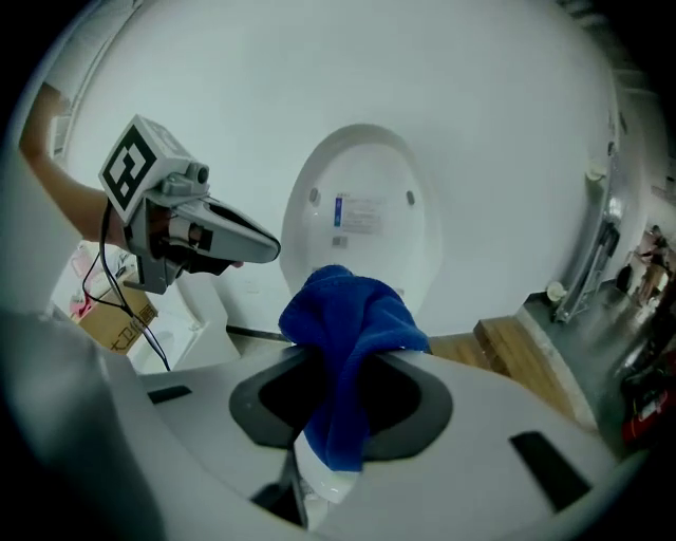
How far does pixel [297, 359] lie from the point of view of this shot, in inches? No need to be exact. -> 3 in
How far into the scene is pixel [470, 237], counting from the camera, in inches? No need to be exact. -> 21 in
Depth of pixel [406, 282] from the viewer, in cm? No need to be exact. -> 50 cm
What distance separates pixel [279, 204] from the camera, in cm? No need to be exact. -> 48 cm
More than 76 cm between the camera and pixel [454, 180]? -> nope
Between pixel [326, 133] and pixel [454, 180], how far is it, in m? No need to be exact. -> 0.43 m
